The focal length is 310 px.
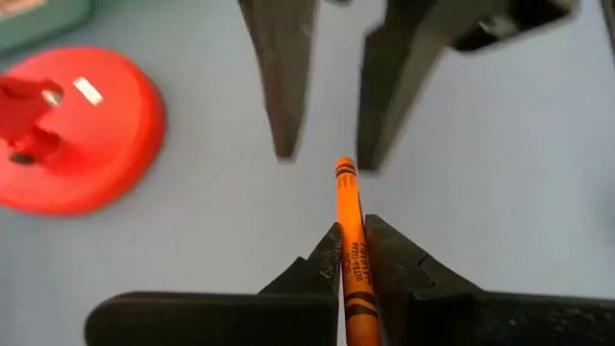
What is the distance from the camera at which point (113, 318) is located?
3.6cm

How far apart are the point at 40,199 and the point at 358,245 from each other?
24.8 cm

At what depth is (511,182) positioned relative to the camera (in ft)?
0.794

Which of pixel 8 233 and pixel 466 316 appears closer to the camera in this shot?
pixel 466 316

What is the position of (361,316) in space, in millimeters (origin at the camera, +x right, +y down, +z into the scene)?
(12, 34, 74)

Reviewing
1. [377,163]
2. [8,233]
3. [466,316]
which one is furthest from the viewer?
[8,233]

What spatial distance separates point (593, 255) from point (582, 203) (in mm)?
39

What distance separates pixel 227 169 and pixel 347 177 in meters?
0.154

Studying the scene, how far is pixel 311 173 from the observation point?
24.9 cm

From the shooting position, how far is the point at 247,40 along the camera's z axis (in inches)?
11.52

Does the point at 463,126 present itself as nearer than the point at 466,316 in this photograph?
No

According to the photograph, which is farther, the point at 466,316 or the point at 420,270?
the point at 420,270

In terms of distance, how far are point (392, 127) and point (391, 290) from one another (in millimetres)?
72

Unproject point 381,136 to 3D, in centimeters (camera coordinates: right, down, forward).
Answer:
(2.8, -1.5, 11.9)

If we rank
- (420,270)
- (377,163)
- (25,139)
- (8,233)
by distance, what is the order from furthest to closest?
(8,233)
(25,139)
(377,163)
(420,270)

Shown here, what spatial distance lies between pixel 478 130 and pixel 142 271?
28.6 cm

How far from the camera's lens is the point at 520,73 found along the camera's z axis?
27.3 centimetres

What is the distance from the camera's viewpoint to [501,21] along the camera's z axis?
14.3cm

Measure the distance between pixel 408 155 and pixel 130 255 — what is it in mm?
229

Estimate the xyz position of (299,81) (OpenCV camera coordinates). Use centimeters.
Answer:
(-0.4, -3.2, 10.4)

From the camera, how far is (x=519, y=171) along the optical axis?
0.244 metres

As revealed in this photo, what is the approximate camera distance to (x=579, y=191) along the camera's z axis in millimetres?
238

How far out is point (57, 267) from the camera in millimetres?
231
